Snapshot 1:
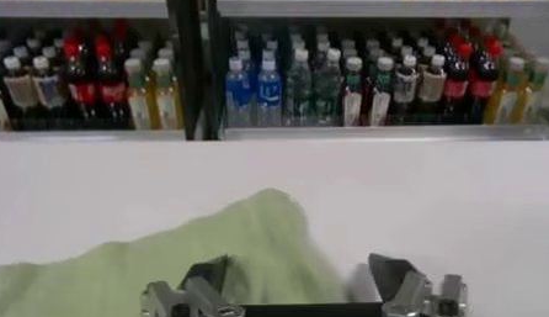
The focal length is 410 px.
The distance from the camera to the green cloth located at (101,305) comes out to eight inches.
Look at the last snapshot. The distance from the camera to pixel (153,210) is eleven inches.
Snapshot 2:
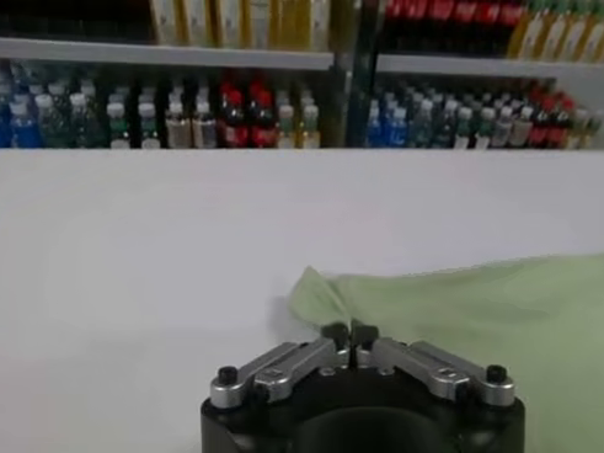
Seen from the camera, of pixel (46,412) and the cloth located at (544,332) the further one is the cloth located at (544,332).
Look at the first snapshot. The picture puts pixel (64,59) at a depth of forty-one inches.
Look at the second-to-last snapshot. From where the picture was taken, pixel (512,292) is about nine inches away.
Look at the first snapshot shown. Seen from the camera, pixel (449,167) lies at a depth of twelve inches.
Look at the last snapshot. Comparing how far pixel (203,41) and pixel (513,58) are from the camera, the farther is pixel (513,58).
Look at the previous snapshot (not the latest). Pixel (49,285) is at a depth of nine inches.
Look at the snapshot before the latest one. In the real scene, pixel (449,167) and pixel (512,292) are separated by five inches, point to point.
